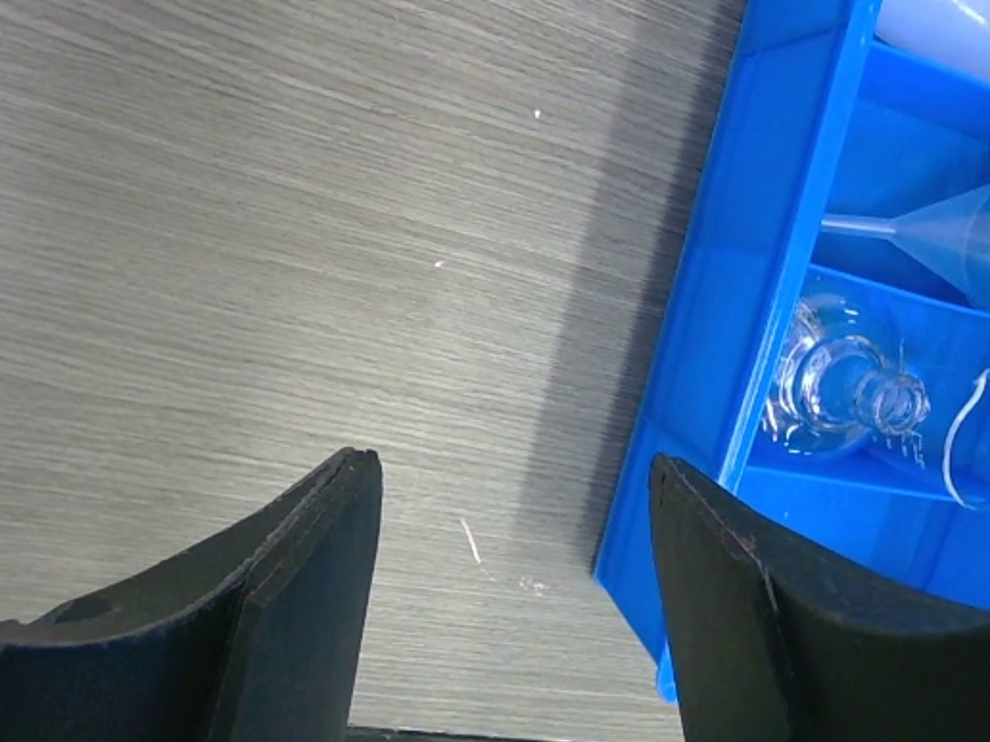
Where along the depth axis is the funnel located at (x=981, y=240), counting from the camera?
32.6 centimetres
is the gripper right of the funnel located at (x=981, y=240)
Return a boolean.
False
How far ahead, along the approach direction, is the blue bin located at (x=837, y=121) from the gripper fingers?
14.1 centimetres
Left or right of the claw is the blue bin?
Right
